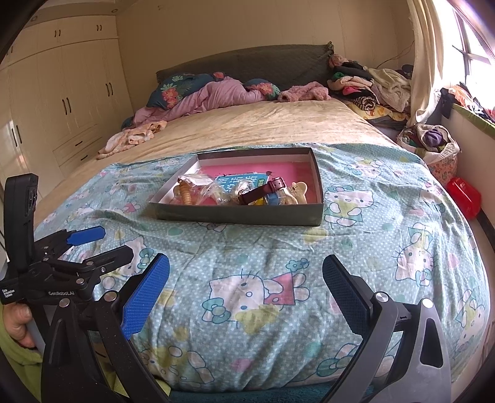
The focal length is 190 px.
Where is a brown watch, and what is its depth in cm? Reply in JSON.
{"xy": [277, 183], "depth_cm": 25.7}
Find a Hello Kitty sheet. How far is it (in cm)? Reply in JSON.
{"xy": [246, 314], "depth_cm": 18.6}
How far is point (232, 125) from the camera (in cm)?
86.6
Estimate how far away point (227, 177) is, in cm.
43.0
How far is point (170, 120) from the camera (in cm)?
145.4
